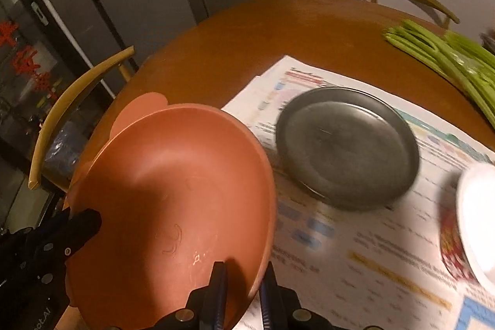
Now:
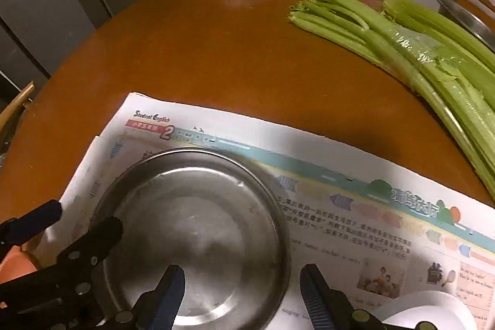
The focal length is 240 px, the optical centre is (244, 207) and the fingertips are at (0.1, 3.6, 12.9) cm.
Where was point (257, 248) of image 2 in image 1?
[396, 152]
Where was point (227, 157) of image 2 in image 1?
[377, 99]
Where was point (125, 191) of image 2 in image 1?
[303, 106]
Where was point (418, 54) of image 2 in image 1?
[468, 69]
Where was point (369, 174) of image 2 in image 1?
[446, 130]
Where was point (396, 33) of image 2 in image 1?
[455, 55]
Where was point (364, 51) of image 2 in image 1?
[434, 65]
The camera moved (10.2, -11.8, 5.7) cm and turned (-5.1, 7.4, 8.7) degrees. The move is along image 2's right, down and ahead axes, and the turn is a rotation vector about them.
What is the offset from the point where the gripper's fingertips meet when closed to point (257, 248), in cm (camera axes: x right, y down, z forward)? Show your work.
Match in image 1: (396, 152)
Lens distortion: too large to triangulate
Depth by eye ≈ 15.2 cm
Right of the camera = (x - centre x) · depth / focal length = (257 - 244) · 15.2 / 240 = 0.8 cm
Down from the camera = (y - centre y) · depth / focal length = (248 - 207) · 15.2 / 240 = 2.6 cm
From the fingertips = (right, down, depth) - fingertips = (0.8, 2.6, 15.2) - (0.1, 3.6, 12.9) = (0.7, -1.0, 2.3) cm
If I closed now, would that point be between the fingertips? no
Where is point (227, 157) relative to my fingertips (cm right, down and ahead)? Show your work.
Match in image 1: (377, 99)
Lens distortion: too large to triangulate
Depth by eye ≈ 15.6 cm
Right of the camera = (x - centre x) · depth / focal length = (227 - 244) · 15.6 / 240 = -1.1 cm
Down from the camera = (y - centre y) · depth / focal length = (157 - 207) · 15.6 / 240 = -3.2 cm
From the fingertips = (right, down, depth) - fingertips = (-1.1, -3.2, 15.6) - (0.1, 3.6, 12.9) = (-1.2, -6.8, 2.7) cm
If I closed now, would that point be between the fingertips? no
